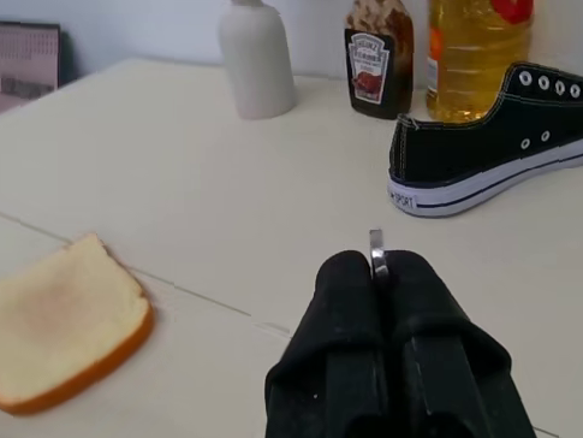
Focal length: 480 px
Pixel [564, 92] is how far from the camera? That's 37.3 cm.
Work out how far pixel [350, 64] is from the camera's viewpoint. I'd say 51.5 cm.
does pixel [28, 288] sit closer to the lens than pixel [83, 335] does No.
Could you figure out which of pixel [82, 317] and pixel [500, 47] is farther away? Pixel [500, 47] is more distant.
